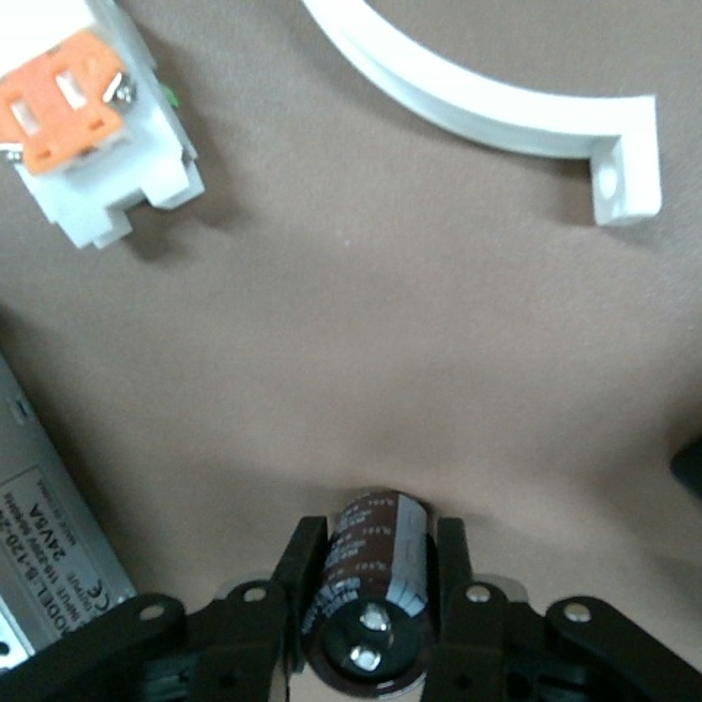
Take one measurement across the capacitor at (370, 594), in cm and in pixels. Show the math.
Physical span ≈ 2.5 cm
Edge pixels: (314, 597), (427, 592)
Apparent span = √((427 − 314)² + (597 − 592)²) = 113 px
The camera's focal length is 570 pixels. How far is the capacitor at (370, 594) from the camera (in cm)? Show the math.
Distance from the camera = focal length × physical span ÷ apparent span = 570 × 2.5 ÷ 113 = 12.6 cm
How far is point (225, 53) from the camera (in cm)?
14.1
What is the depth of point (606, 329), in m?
0.15
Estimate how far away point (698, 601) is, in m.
0.17
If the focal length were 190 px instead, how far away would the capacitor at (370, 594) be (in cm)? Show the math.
Distance from the camera = focal length × physical span ÷ apparent span = 190 × 2.5 ÷ 113 = 4.2 cm
